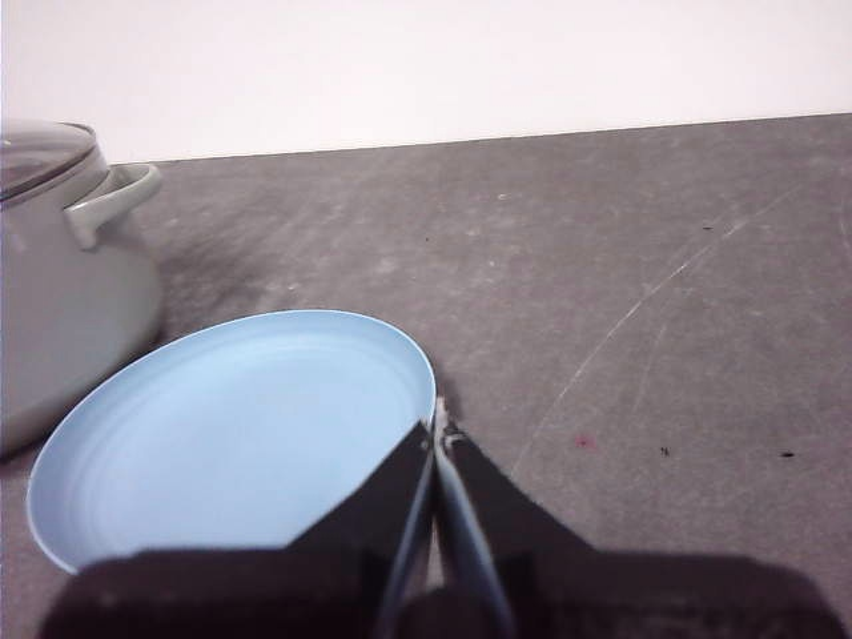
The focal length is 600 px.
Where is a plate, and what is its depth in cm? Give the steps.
Pixel: (229, 438)
Edges: (38, 458), (433, 410)
Span in the image = sqrt((433 - 38)^2 + (458 - 410)^2) = 398 px
Actual span: about 19.4 cm
Distance = focal length * actual span / span in the image = 600 * 19.4 / 398 = 29.2 cm
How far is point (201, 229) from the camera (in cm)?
60.1
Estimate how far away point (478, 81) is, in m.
0.71
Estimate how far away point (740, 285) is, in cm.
39.2
